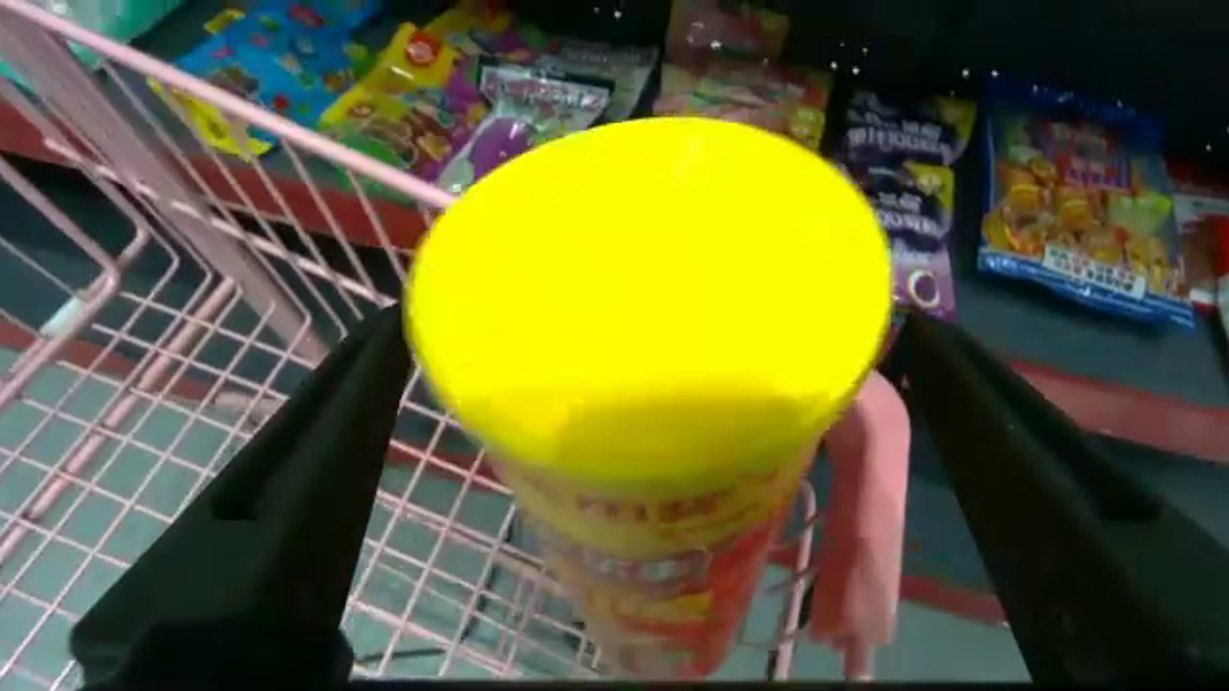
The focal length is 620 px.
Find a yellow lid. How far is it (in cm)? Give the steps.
Location: (650, 286)
Endpoints: (407, 324), (889, 279)
Size in pixels = √((889 − 407)² + (324 − 279)²) = 484 px
True size ≈ 7.2 cm
Depth = focal length × true size ÷ size in pixels = 620 × 7.2 ÷ 484 = 9.2 cm
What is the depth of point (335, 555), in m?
0.09
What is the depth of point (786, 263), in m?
0.09
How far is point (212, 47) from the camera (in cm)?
52.2
